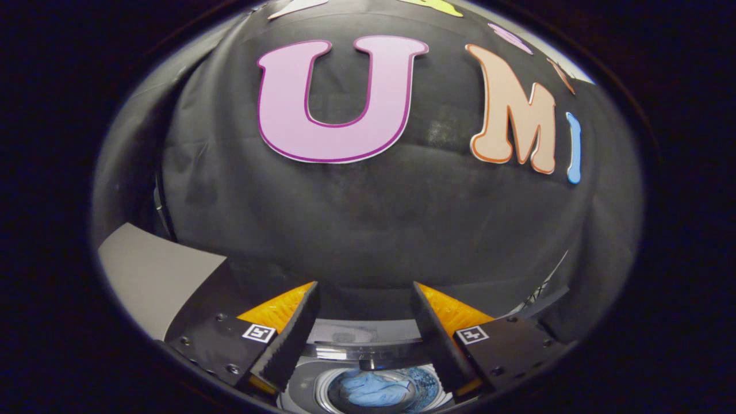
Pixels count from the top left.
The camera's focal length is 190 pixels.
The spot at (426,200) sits 33.7 cm from the camera.
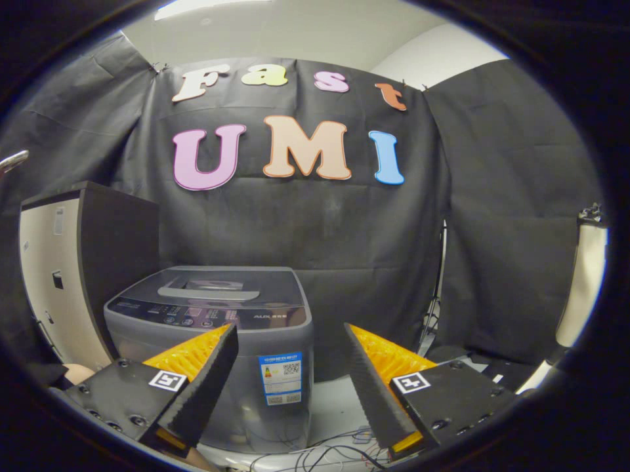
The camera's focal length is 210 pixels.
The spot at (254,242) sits 75.3 cm from the camera.
